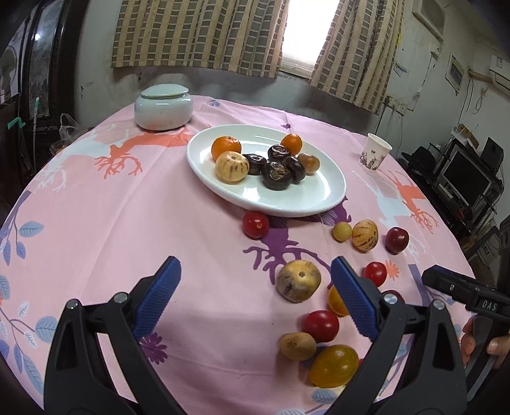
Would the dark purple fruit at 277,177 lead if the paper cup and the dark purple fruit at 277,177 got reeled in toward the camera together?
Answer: yes
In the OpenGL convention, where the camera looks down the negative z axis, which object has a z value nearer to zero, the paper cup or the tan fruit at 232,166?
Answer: the tan fruit
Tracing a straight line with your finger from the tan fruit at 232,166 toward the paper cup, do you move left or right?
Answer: right
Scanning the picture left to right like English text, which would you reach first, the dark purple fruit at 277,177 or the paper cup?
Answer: the dark purple fruit
